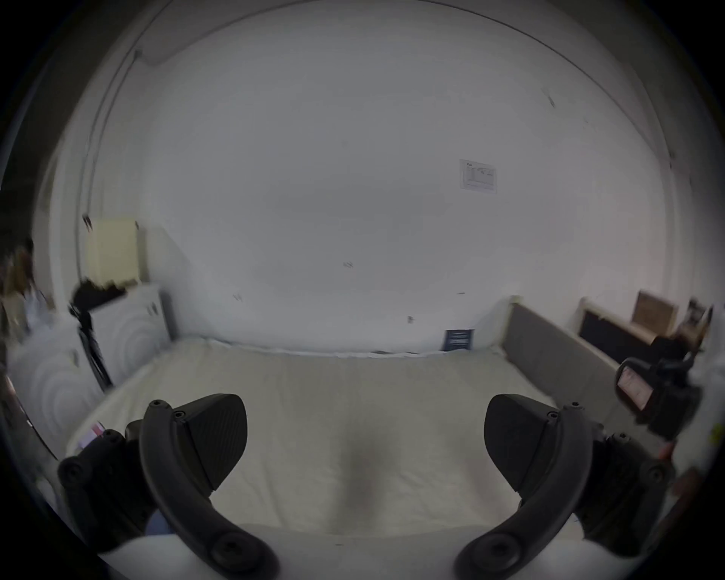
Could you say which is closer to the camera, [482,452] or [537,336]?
[482,452]

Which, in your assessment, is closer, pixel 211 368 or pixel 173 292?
pixel 211 368

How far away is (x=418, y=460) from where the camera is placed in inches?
19.27

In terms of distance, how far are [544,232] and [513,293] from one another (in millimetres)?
443

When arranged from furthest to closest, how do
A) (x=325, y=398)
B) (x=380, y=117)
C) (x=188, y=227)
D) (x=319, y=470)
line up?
1. (x=188, y=227)
2. (x=380, y=117)
3. (x=325, y=398)
4. (x=319, y=470)

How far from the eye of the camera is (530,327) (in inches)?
32.74

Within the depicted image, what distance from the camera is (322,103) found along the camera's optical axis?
831 mm

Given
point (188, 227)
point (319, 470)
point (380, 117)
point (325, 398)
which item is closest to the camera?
point (319, 470)

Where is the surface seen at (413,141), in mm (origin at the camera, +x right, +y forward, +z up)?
(251, 886, 747)

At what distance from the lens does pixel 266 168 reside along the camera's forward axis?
3.047 feet

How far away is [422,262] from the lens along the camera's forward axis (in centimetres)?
104.6

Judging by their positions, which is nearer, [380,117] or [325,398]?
[325,398]

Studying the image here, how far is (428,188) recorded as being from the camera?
0.95 meters

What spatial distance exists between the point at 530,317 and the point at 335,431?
3.285ft

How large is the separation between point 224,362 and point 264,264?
54.5cm

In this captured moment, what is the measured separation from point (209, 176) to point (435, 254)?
1.35 meters

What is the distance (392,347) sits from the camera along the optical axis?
1.17m

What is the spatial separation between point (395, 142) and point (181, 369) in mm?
1518

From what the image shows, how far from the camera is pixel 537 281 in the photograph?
1058 millimetres

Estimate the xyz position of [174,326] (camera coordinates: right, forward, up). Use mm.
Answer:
(-1395, 1175, -266)

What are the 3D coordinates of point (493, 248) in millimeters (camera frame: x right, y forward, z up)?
(710, 1016, 229)

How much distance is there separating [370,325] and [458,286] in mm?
518

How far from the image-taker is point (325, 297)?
1.10 metres
